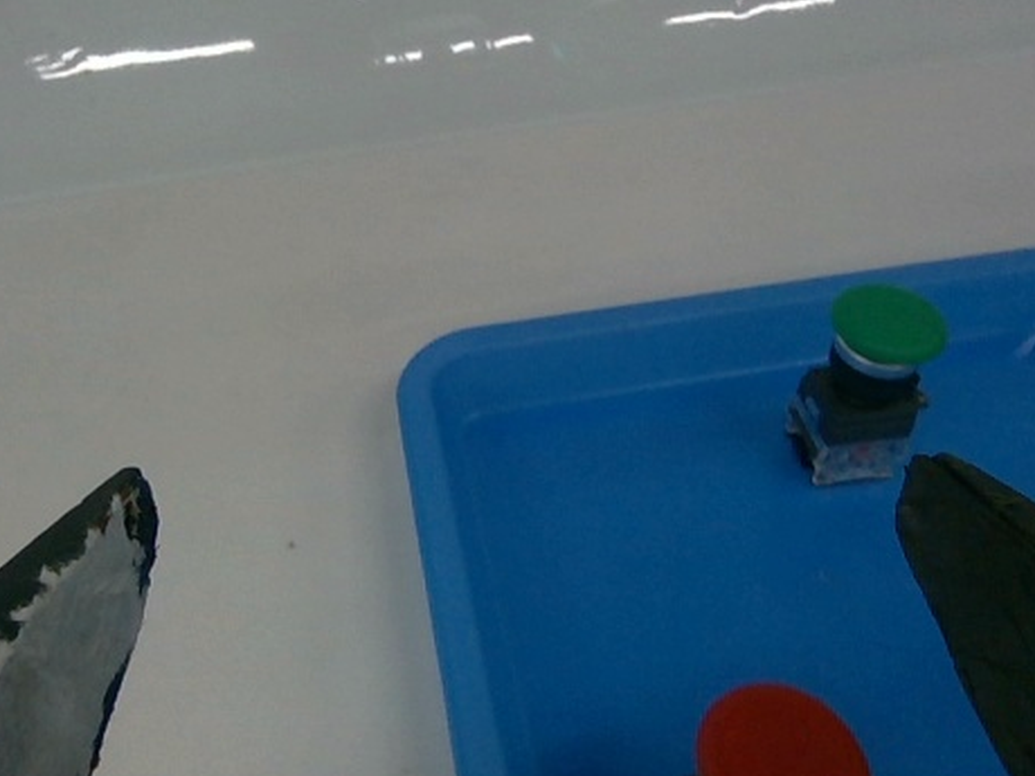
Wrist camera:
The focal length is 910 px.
Input: From the camera, how far is the round red-capped push button at pixel <775, 747>? I need it in inches. Leave out the unit.
Output: 8.0
Input: Any idea how wide the green button at pixel <889, 325> is? I need it in inches. Leave out the unit.
Output: 1.5
